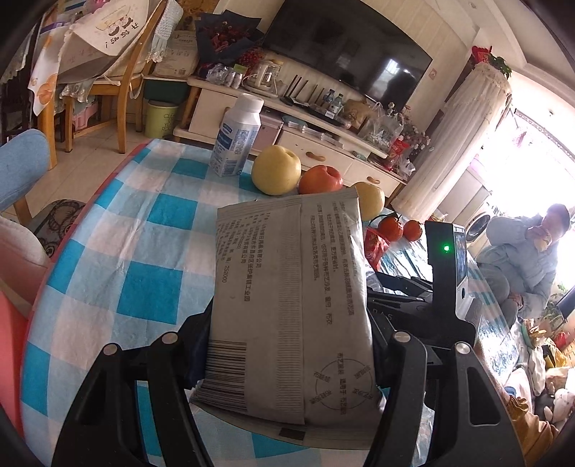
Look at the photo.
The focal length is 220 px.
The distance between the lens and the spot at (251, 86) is 106.0 cm.
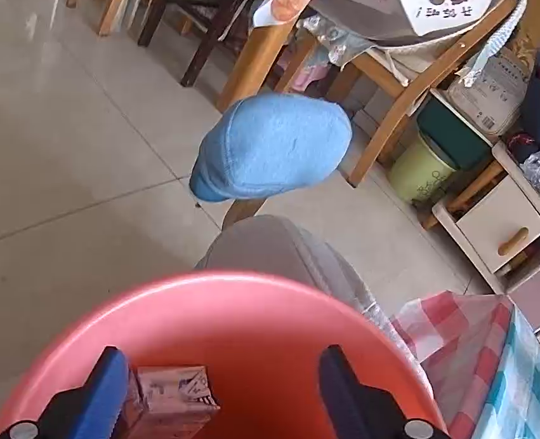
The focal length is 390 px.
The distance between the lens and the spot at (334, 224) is 118.8 cm.
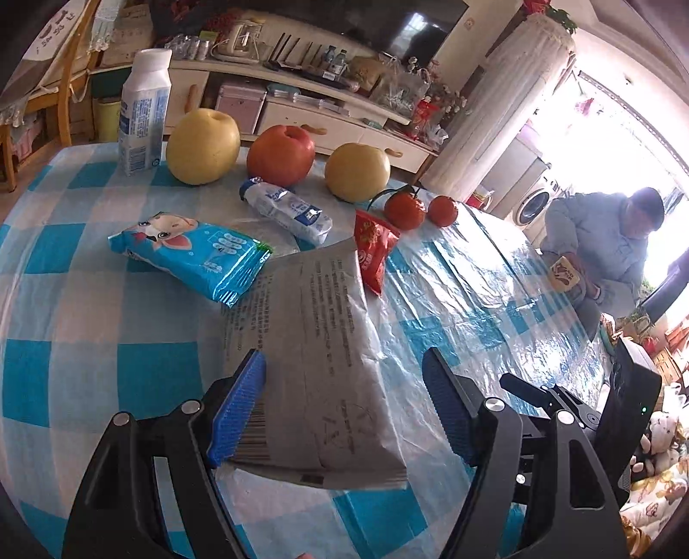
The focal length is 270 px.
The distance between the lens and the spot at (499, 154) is 146.5 cm.
